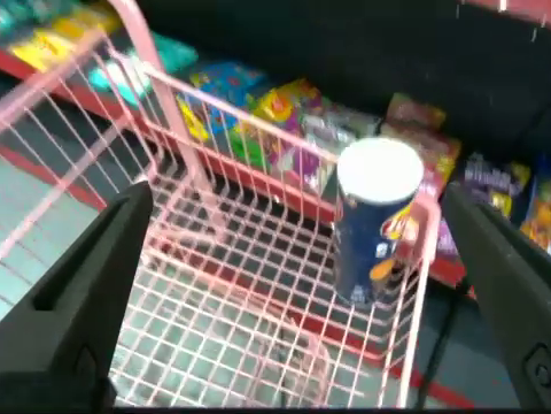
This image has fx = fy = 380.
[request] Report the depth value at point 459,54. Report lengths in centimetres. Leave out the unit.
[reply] 66.2
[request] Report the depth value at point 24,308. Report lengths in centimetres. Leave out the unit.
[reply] 7.8
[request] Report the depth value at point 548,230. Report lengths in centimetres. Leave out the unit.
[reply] 62.1
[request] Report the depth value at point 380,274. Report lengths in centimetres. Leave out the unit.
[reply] 38.8
